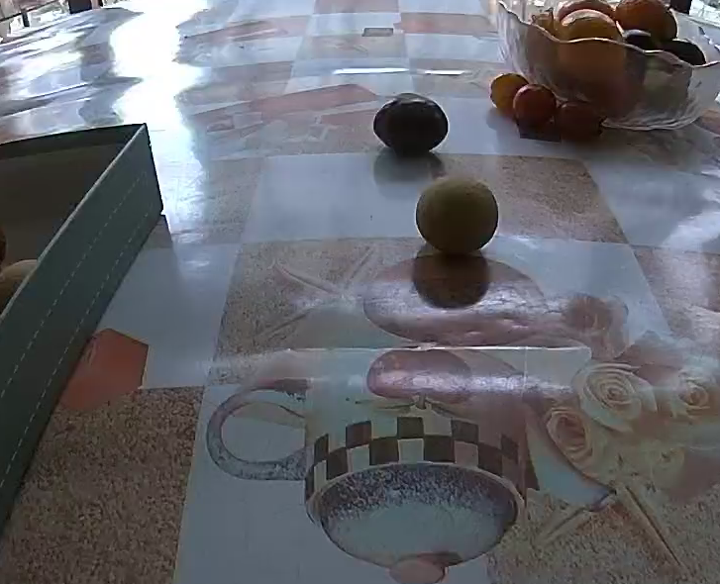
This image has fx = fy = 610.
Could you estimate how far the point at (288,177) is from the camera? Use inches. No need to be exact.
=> 9
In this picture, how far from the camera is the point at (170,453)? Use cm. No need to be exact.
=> 14
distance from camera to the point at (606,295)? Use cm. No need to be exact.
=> 18
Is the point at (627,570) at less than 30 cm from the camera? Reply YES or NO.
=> YES
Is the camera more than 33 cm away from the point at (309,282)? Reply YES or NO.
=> NO
